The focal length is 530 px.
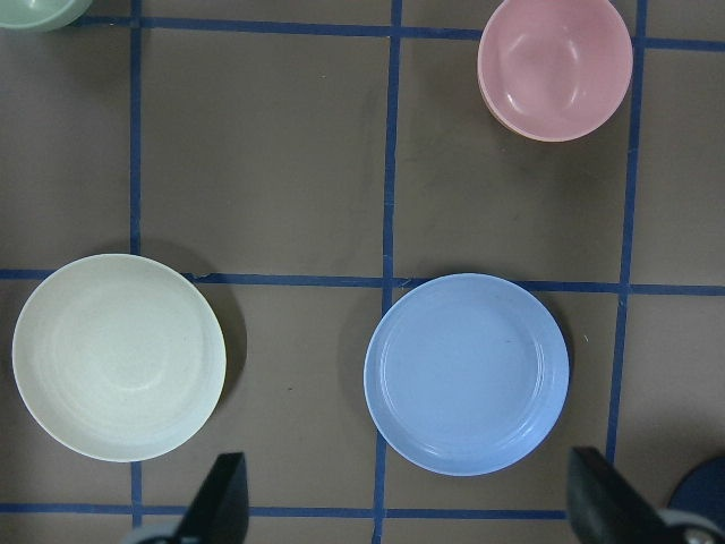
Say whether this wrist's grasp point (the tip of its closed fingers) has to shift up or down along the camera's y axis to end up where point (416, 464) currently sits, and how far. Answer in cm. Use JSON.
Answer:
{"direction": "down", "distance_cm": 13.3}

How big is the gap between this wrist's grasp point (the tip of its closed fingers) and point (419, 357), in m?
0.374

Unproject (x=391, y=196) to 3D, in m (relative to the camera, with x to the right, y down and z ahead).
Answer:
(0.026, -0.075, 0.521)

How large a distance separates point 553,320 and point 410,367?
14.8 cm

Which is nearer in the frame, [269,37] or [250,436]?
[269,37]

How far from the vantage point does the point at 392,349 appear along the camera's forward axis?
0.526 m

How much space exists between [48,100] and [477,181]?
42.2 centimetres

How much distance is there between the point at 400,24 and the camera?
19.94 inches

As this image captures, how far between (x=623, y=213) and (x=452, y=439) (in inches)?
11.25

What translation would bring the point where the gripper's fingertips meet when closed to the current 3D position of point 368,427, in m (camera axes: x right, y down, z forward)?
(-0.008, 0.102, 0.380)

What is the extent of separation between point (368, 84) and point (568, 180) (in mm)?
219

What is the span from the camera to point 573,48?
50.0 cm

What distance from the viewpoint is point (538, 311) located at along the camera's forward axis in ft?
1.697

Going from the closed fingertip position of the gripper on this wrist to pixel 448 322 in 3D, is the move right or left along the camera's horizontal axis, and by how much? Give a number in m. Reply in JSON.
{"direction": "right", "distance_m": 0.072}

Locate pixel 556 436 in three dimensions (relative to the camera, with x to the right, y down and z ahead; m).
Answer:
(0.199, 0.171, 0.547)

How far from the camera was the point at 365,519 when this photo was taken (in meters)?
0.548

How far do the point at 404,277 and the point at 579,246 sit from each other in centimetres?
17.8

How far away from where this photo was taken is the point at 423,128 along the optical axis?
1.691 ft

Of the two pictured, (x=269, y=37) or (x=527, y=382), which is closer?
(x=269, y=37)

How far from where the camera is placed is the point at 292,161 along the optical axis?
0.514 meters

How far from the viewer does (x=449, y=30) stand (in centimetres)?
50.8

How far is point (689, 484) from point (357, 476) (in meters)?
0.347

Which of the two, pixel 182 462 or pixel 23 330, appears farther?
pixel 182 462

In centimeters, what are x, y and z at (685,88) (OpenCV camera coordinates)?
(31.8, -18.2, 52.0)

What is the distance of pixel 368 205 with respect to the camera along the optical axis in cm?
52.1
